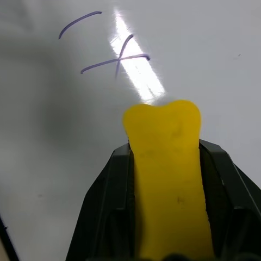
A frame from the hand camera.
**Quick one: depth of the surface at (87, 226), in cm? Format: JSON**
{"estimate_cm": 5.9}

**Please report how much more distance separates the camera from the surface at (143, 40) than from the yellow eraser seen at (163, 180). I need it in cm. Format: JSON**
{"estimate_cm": 4.4}

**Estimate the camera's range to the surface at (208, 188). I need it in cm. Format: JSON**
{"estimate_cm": 7.4}

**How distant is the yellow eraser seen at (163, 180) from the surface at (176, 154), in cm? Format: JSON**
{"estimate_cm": 1.1}

